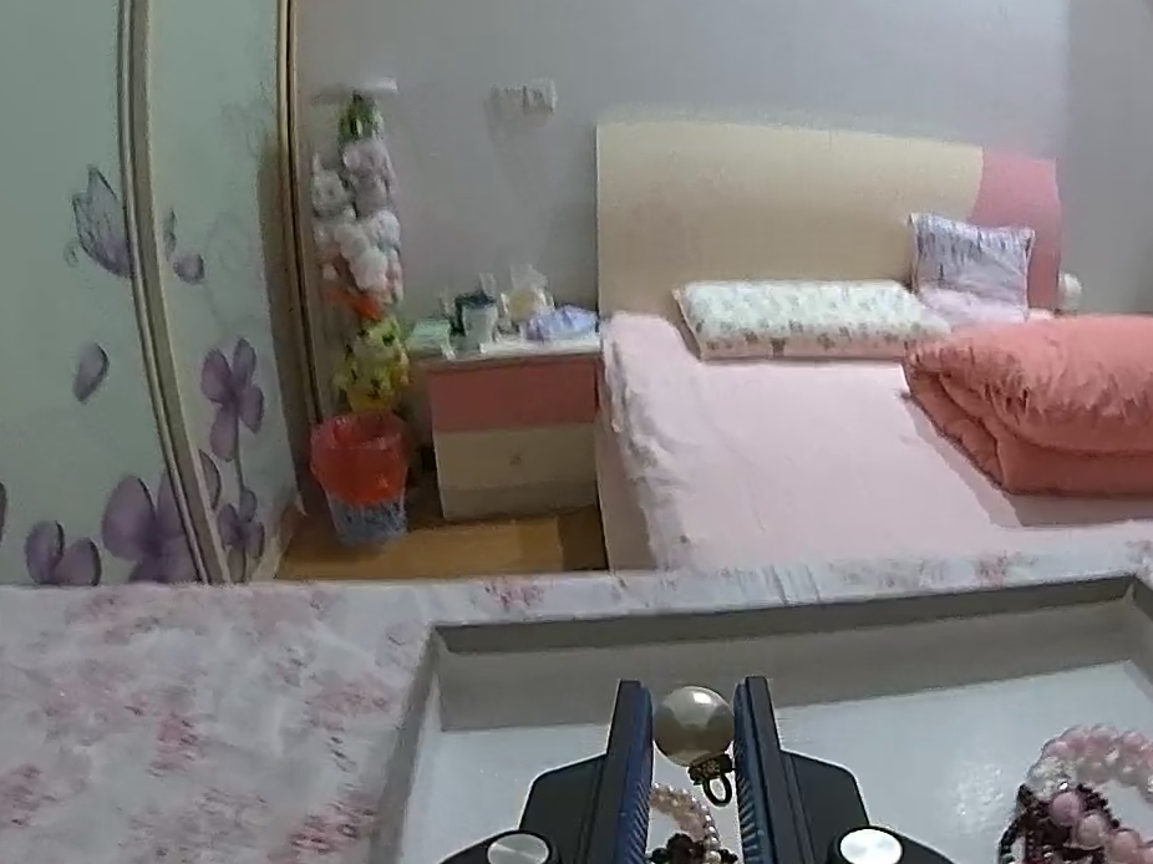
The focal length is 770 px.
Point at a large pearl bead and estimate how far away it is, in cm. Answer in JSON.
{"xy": [691, 722], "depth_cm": 12.8}
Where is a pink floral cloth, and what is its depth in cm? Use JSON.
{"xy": [61, 789], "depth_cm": 22.0}
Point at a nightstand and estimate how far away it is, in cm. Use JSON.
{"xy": [511, 407], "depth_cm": 192.9}
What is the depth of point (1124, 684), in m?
0.308
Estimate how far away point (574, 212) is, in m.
2.072
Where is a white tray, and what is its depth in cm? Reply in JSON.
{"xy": [933, 700], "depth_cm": 30.5}
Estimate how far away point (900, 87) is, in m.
2.050
